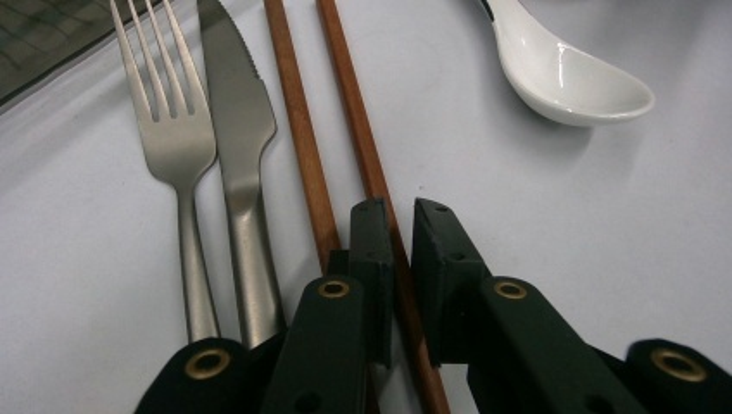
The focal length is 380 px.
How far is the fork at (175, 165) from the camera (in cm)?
12.1
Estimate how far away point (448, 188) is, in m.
0.127
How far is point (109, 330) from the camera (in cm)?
10.0
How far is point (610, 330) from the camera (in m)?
0.108
